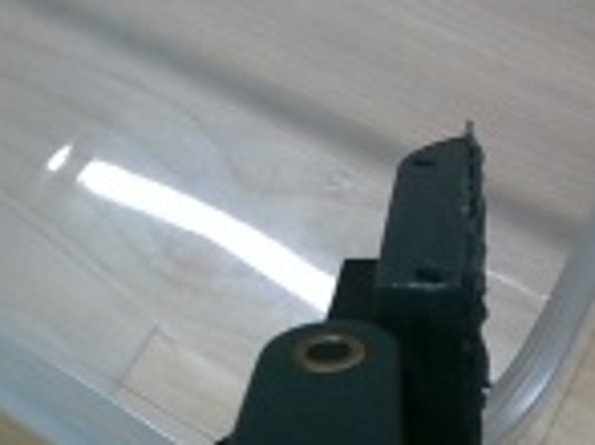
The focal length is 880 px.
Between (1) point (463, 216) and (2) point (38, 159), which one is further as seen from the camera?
(2) point (38, 159)

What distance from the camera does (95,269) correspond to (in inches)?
9.18

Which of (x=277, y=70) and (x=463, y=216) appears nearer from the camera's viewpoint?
(x=463, y=216)

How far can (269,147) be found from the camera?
0.235m

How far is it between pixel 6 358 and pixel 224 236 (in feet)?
0.188

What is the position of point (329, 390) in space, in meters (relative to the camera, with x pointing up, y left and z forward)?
(-0.013, -0.003, 0.069)

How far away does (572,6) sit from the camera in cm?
23.0

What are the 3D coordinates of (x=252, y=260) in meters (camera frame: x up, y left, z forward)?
(-0.009, 0.010, 0.223)

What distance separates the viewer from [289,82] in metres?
0.243

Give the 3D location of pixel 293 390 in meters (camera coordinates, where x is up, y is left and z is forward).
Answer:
(-0.013, 0.000, 0.069)

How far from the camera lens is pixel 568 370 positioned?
0.628 ft

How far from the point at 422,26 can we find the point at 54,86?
104 mm

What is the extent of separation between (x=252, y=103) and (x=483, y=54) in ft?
0.208

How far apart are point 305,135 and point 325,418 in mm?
172

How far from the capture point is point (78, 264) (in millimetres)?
235

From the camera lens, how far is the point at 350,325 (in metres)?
0.076

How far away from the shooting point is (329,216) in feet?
0.729

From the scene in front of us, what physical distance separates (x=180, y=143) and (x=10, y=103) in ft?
0.174

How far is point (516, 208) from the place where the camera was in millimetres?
210

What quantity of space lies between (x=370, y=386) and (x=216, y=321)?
6.00 inches
